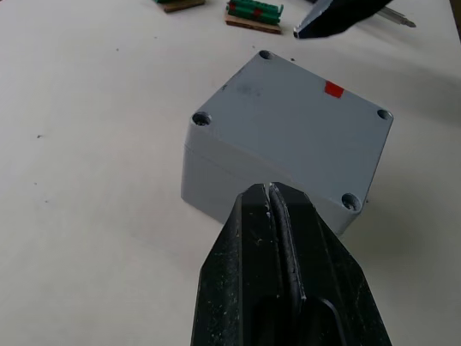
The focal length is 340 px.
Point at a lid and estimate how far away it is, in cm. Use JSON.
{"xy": [292, 121], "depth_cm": 14.9}
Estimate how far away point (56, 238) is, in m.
0.15
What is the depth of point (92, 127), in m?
0.19
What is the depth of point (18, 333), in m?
0.13
